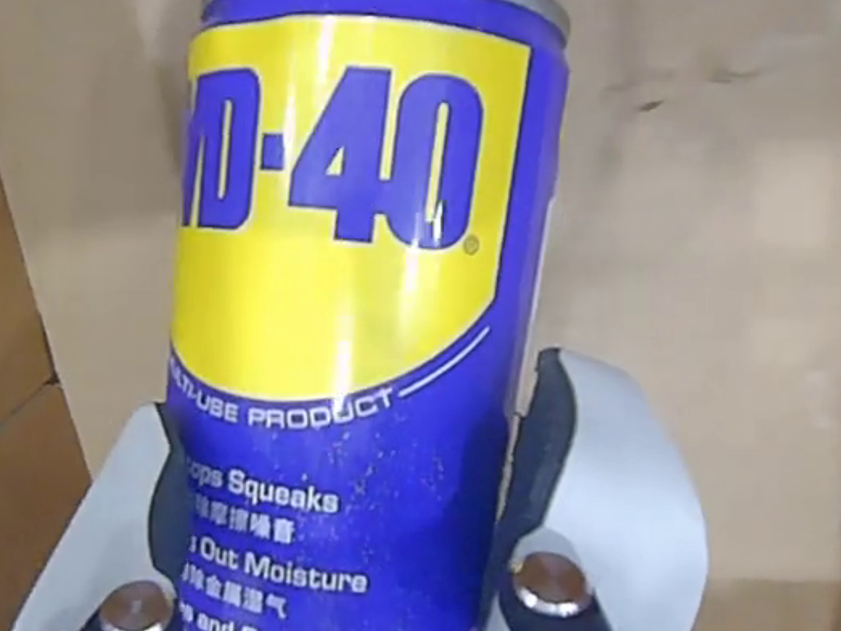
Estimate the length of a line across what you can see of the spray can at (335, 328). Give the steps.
Real span: about 5.2 cm
Edge pixels: (172, 317), (525, 341)
Span in the image = sqrt((525 - 172)^2 + (341 - 317)^2) = 354 px
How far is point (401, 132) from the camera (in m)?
0.100
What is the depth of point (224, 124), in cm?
10.4
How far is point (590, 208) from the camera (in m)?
0.165
